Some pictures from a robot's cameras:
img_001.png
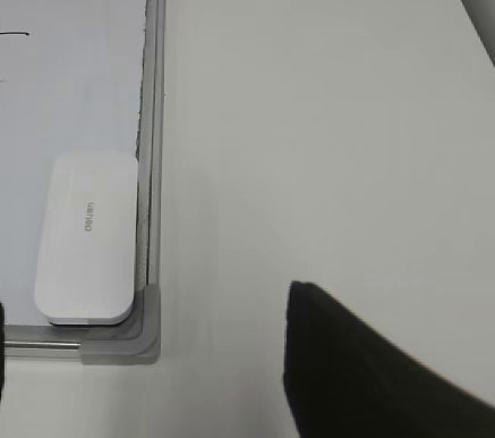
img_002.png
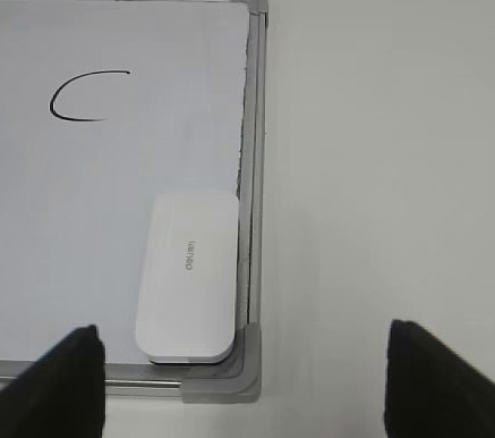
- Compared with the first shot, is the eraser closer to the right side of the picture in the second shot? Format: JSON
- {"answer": "yes"}
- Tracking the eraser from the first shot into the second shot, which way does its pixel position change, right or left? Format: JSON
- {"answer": "right"}
